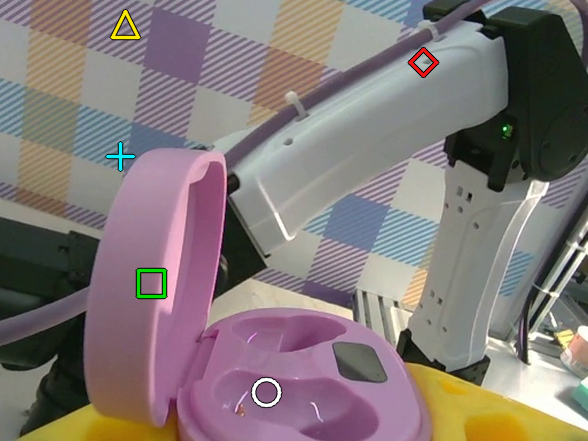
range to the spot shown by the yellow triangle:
0.669 metres
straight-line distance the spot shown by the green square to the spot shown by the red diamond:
0.242 metres
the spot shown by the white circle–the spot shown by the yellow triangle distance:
0.720 metres
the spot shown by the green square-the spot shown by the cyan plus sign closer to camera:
the spot shown by the green square
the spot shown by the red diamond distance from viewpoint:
0.255 metres
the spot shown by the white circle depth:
0.071 metres
